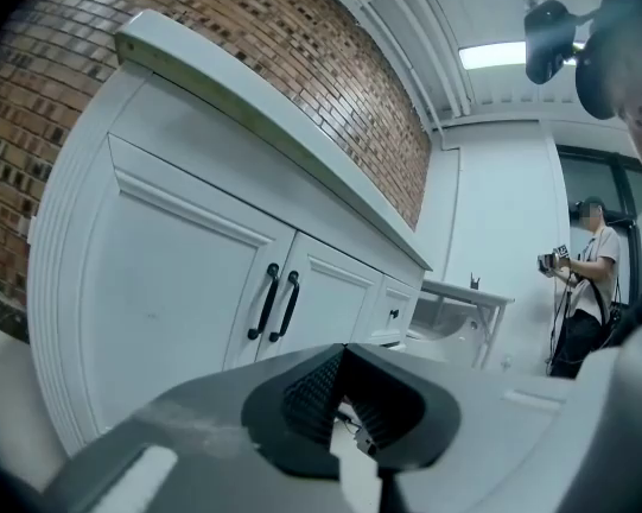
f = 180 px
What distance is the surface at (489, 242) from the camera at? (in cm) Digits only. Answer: 115.1
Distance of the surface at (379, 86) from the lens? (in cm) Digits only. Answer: 100.7
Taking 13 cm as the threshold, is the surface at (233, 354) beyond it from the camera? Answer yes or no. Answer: Yes
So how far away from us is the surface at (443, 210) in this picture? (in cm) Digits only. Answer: 151.2
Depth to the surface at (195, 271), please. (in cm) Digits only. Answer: 20.7
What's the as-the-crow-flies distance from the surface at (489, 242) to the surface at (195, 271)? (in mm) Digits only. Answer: 1856
